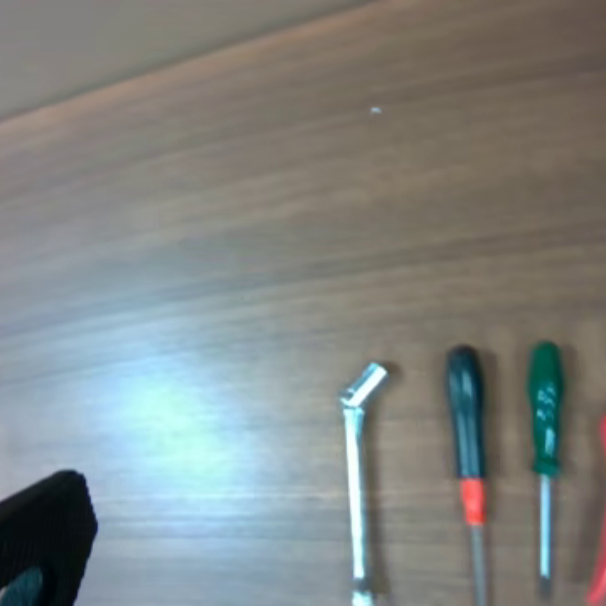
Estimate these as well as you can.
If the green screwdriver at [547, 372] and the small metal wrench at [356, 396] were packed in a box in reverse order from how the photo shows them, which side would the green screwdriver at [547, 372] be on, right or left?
left

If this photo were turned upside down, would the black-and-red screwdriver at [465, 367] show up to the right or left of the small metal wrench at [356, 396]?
left

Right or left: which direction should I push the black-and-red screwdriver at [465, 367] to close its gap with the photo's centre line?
left

